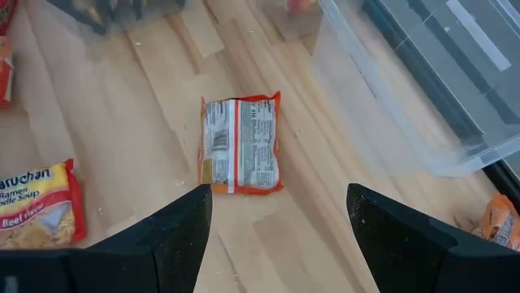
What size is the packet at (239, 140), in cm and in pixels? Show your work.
Actual size ≈ 13.3 cm
Opposite edges: (239, 97), (240, 193)
Size in the image = sqrt((240 - 239)^2 + (193 - 97)^2) = 96 px
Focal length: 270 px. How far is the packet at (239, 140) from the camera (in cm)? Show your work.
Depth = focal length * actual size / size in the image = 270 * 13.3 / 96 = 37.4 cm
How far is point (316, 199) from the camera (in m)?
0.379
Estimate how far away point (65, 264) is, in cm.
3.5
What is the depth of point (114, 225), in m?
0.361
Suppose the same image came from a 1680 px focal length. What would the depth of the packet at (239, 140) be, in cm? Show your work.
Depth = focal length * actual size / size in the image = 1680 * 13.3 / 96 = 232.8 cm
